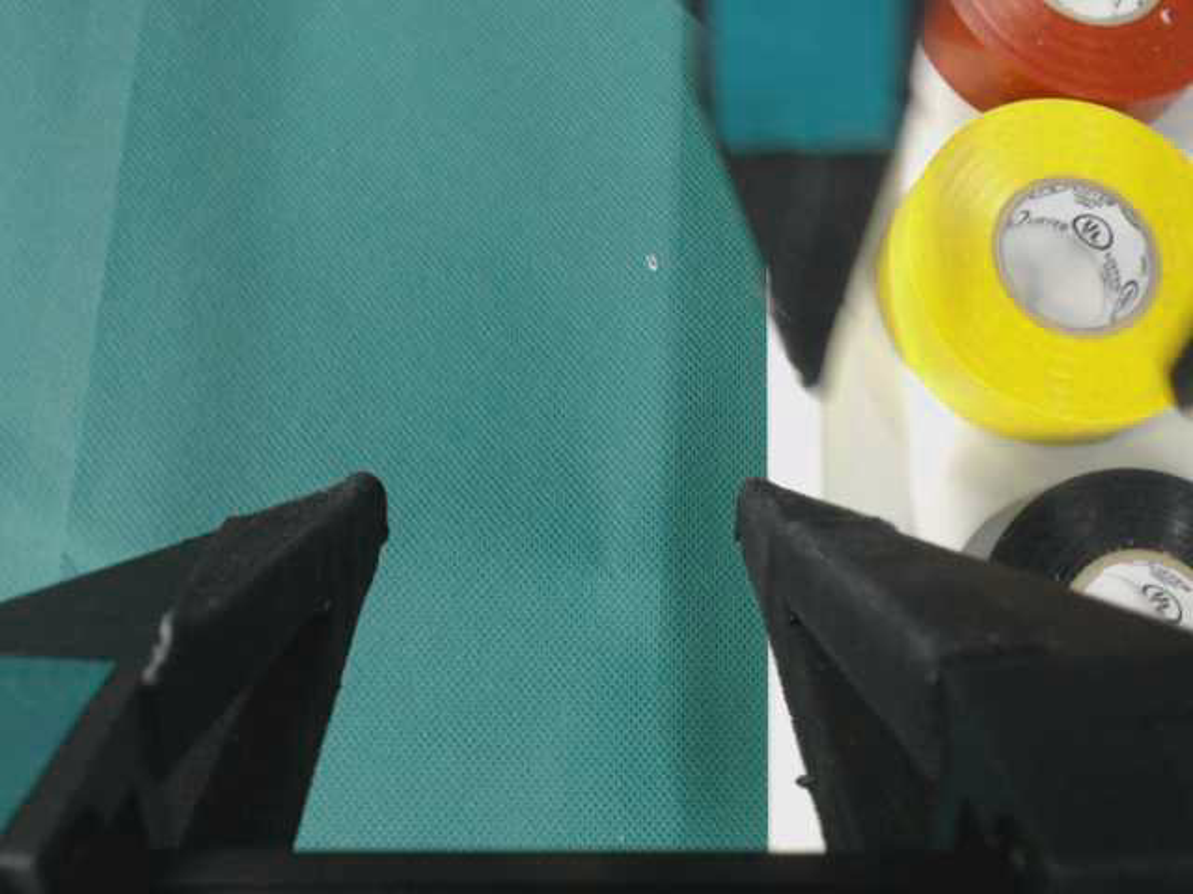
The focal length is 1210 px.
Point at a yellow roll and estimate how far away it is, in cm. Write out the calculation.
Location: (1067, 177)
Edges: (1035, 101), (1035, 438)
Size in pixels = 438 - 101 = 337 px
Actual size ≈ 7.3 cm
Distance = focal length × actual size / size in pixels = 1210 × 7.3 / 337 = 26.2 cm
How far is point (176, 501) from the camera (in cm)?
24.6
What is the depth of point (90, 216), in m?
0.26
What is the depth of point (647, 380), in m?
0.26
